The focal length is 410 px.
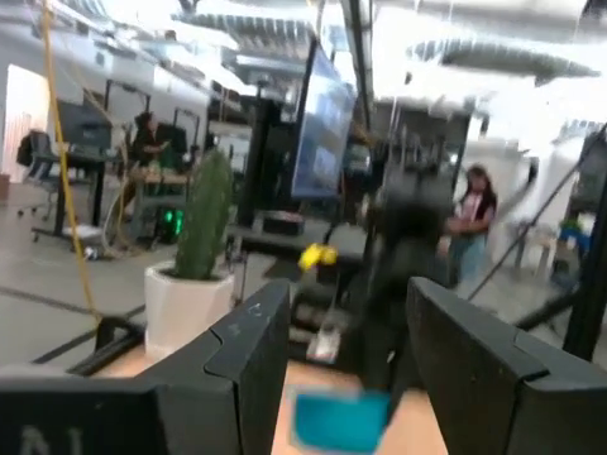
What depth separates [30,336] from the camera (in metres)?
2.295

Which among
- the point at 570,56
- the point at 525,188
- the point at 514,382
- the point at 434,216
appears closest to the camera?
the point at 514,382

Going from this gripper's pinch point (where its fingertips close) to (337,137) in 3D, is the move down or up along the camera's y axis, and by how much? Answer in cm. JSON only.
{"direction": "up", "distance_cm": 34.1}

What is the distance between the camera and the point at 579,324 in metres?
0.645

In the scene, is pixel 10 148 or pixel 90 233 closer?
pixel 90 233

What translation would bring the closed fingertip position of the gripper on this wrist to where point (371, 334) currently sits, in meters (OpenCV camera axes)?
(0.043, 0.067, 0.222)

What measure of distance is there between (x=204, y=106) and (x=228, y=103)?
32.0 cm

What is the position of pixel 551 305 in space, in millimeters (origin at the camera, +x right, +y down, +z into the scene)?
(406, 127, 656)

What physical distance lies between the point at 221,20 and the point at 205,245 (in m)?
4.374

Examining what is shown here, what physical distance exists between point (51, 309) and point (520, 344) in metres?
3.153

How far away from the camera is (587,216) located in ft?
14.953

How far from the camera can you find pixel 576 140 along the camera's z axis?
14.660 ft

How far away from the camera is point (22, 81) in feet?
17.086

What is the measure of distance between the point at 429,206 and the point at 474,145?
478.9 centimetres

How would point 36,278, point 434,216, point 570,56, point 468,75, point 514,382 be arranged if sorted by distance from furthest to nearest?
point 468,75, point 570,56, point 36,278, point 434,216, point 514,382

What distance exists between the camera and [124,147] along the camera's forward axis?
4.125 metres

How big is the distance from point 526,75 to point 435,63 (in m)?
0.898

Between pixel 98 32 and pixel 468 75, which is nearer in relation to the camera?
pixel 468 75

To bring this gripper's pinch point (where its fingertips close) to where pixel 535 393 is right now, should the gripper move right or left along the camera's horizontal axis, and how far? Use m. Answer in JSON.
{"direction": "right", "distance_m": 0.020}

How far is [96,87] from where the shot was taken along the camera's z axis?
5108 millimetres

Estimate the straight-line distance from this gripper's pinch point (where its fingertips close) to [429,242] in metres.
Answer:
0.261

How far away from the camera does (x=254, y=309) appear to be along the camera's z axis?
3.38 inches

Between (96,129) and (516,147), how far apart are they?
4.499m

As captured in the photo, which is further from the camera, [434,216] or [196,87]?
[196,87]

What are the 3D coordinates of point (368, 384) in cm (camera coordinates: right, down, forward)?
(5.1, 12.2, 31.6)

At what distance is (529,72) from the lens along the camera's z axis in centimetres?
399.9

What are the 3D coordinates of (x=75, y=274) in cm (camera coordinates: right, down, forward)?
(-188.0, 39.1, 338.2)
